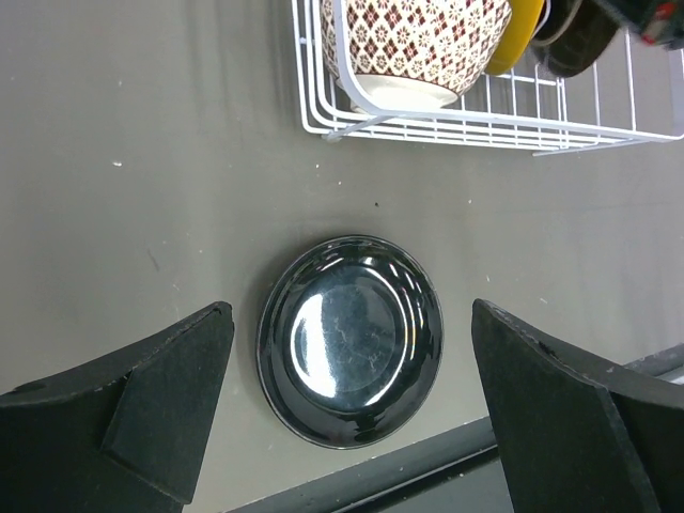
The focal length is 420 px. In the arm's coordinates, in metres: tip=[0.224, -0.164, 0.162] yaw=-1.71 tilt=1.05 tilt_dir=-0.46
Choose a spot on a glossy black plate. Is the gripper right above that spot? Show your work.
Glossy black plate: pixel (351, 338)
Where the gripper would land: (248, 305)
Offset right in the image ~ 0.075 m
Offset up in the image ~ -0.026 m
Image right, in the arm's axes = (cos(yaw), sin(yaw)) = (cos(-1.71), sin(-1.71)) = (-0.139, -0.990)
Image up, in the arm's axes = (-sin(yaw), cos(yaw)) = (0.990, -0.139)
Move = offset right * image right + offset up * image up = 0.075 * (-0.139, -0.990) + (-0.026) * (0.990, -0.139) = (-0.036, -0.071) m
Goal = tip + move = (0.224, -0.164) + (-0.036, -0.071) = (0.188, -0.235) m
Length of the move = sqrt((-0.036)**2 + (-0.071)**2) = 0.080 m
Lined up (within 0.02 m)? 0.080 >= 0.02, so no
